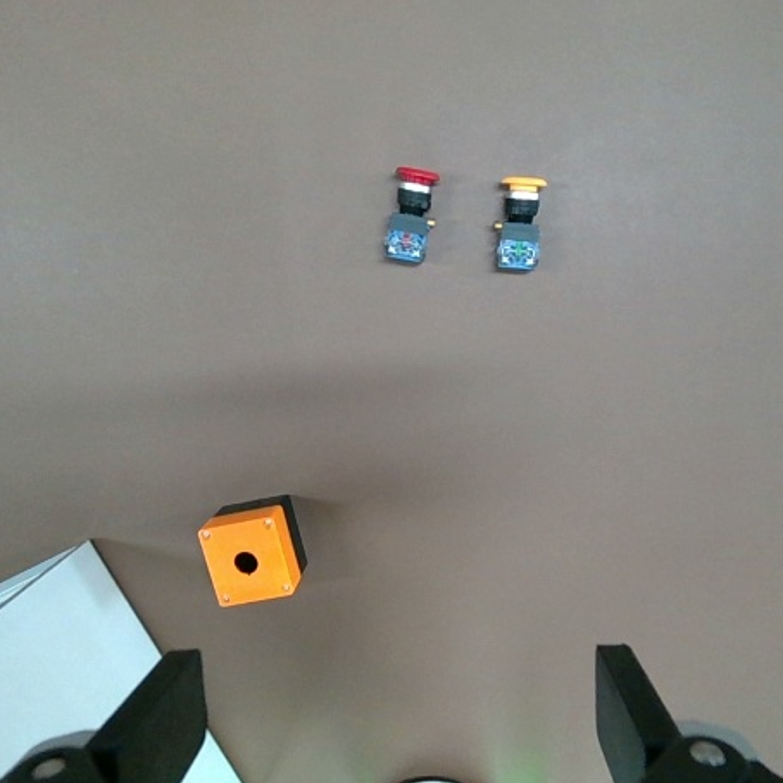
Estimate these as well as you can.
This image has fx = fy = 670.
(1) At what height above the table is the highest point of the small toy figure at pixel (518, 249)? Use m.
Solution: It reaches 0.030m.
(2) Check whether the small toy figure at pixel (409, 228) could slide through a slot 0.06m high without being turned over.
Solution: yes
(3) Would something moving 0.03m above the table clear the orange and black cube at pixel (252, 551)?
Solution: no
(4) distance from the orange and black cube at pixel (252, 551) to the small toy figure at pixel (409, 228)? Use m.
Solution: Around 0.317m, point to point.
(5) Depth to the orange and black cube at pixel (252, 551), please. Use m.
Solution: Close to 0.601m.
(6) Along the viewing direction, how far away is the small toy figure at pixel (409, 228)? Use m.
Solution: Depth: 0.567m.
